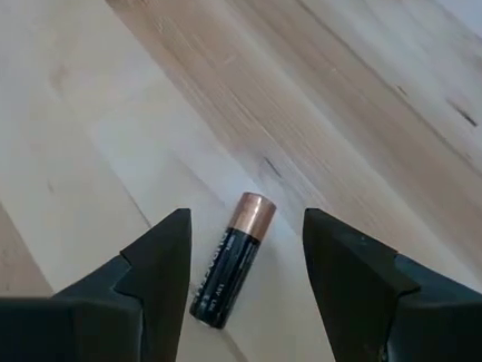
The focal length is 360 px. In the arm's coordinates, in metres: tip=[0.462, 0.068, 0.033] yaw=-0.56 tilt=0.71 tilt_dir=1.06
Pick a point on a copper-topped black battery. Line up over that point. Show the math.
Copper-topped black battery: pixel (229, 261)
Spot straight below the gripper: (244, 236)
Error right in the image ~ -0.005 m
Error up in the image ~ -0.009 m
Image right, in the arm's axes = (cos(yaw), sin(yaw)) = (cos(-0.56), sin(-0.56)) = (0.847, -0.531)
Image up, in the arm's axes = (-sin(yaw), cos(yaw)) = (0.531, 0.847)
Move = error right * image right + error up * image up = -0.005 * (0.847, -0.531) + (-0.009) * (0.531, 0.847) = (-0.009, -0.005) m
Goal = tip + move = (0.462, 0.068) + (-0.009, -0.005) = (0.453, 0.063) m
Length of the move = sqrt((-0.009)**2 + (-0.005)**2) = 0.010 m
Already lined up (within 0.02 m)? 0.010 < 0.02, so yes
